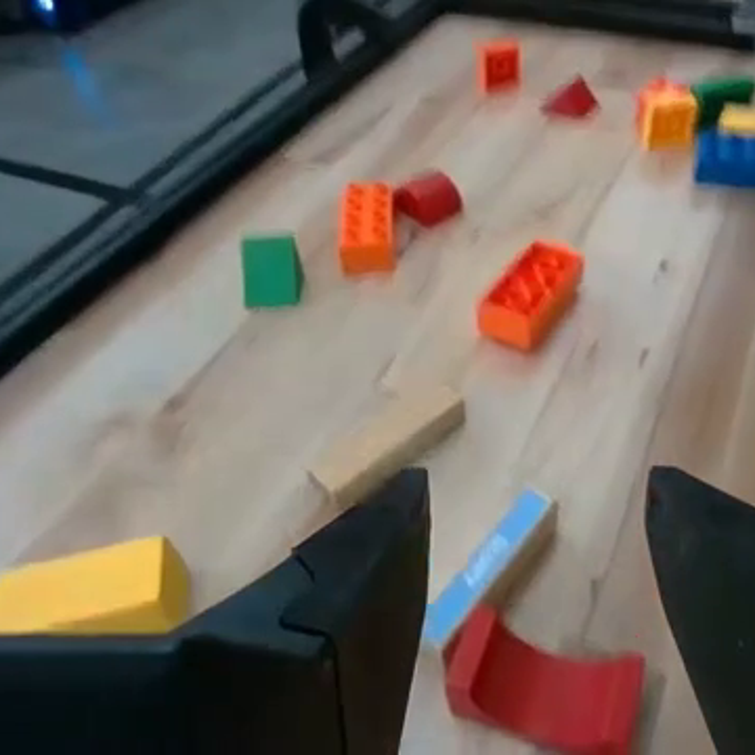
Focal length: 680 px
**Question:** Which side of the red curved block located at (x=563, y=701), right or left from the camera's view, can a gripper come in from sideways with no risk of bumping the yellow block located at (x=112, y=590)?
**Answer:** Right.

**Question:** By the rule that equal-sized things look smaller with distance, which of two equal-sized objects at these positions would seem largest, the orange block located at (x=531, y=296) or the yellow block located at (x=112, y=590)?
**Answer:** The yellow block.

**Question:** Which horizontal direction in the image must a gripper holding the yellow block located at (x=112, y=590) go to deliver it to the orange block located at (x=531, y=296), left or right?
**Answer:** Right.

**Question:** Is it correct to say that the red curved block located at (x=563, y=701) sits nearer to the camera than the orange block located at (x=531, y=296)?
**Answer:** Yes.

**Question:** Trimming one side off the image so that the red curved block located at (x=563, y=701) is cut out, which side goes, the left or right?
**Answer:** Right.

